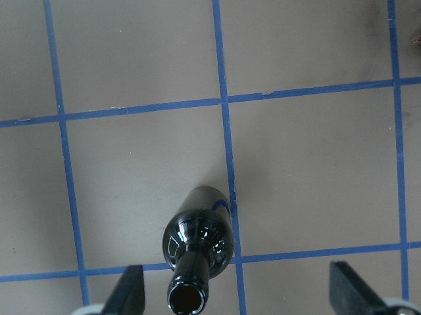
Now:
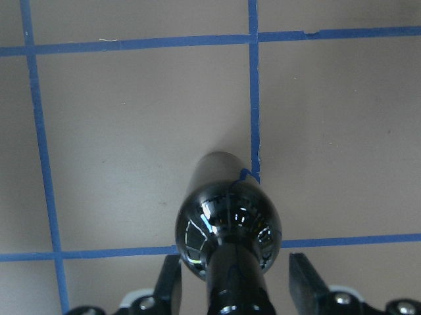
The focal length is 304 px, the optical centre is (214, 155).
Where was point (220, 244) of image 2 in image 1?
[187, 250]
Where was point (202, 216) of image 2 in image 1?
[178, 233]
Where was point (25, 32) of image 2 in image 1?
[58, 105]
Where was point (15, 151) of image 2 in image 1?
[50, 192]
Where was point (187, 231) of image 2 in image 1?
[169, 245]
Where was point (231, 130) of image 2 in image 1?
[212, 169]
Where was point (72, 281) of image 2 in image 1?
[93, 294]
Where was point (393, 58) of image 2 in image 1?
[332, 108]
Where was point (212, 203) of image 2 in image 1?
[186, 223]
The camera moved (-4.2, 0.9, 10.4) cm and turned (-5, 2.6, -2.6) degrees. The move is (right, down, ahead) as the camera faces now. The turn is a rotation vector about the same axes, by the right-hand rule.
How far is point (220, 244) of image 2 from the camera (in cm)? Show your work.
In image 1: (187, 250)
Lens distortion: small
Corrected for the turn = (187, 250) rotated by (5, -2.6, 2.6) degrees = (170, 220)
Shift in x = 170 − 220 = -50 px
Pixels from centre = 170 − 214 = -44 px
Depth = (focal length × move right − pixels from centre × move ahead) ÷ shift = (304 × (-4.2) − (-44) × 10.4) ÷ (-50) = (-1276.8 − (-457.6)) ÷ (-50) = -819.2 ÷ (-50) = 16.4 cm
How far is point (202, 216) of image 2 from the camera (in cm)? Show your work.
In image 1: (178, 233)
Lens distortion: small
Corrected for the turn = (178, 233) rotated by (5, -2.6, 2.6) degrees = (162, 204)
Shift in x = 162 − 202 = -40 px
Pixels from centre = 162 − 214 = -52 px
Depth = (focal length × move right − pixels from centre × move ahead) ÷ shift = (304 × (-4.2) − (-52) × 10.4) ÷ (-40) = (-1276.8 − (-540.8)) ÷ (-40) = -736 ÷ (-40) = 18.4 cm
